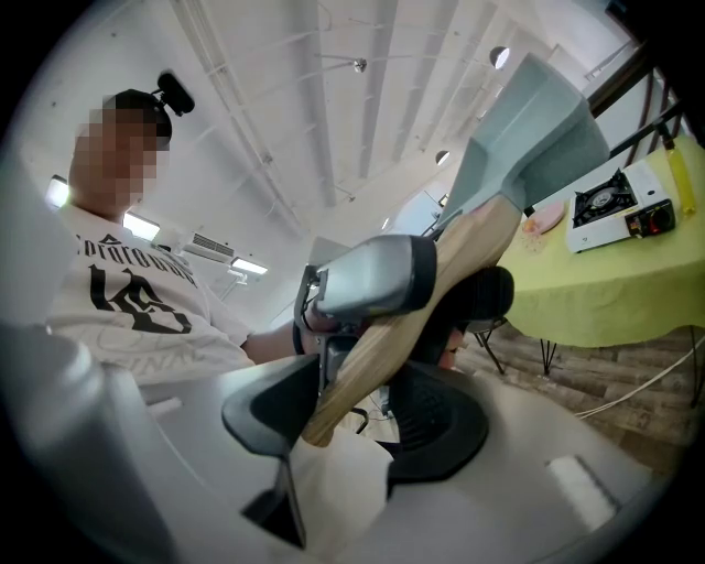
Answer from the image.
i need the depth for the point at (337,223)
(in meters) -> 5.37
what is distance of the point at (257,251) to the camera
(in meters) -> 3.95
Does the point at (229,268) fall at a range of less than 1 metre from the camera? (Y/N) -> N
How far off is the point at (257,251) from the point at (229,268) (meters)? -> 1.41
